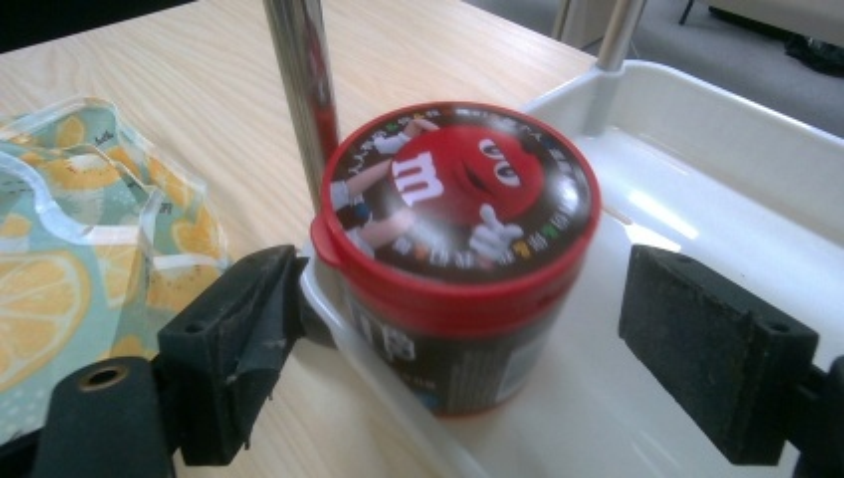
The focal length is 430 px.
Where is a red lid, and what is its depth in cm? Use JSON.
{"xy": [452, 230], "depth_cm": 9.3}
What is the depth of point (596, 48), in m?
1.721
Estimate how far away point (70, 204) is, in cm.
22.5
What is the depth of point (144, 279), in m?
0.151
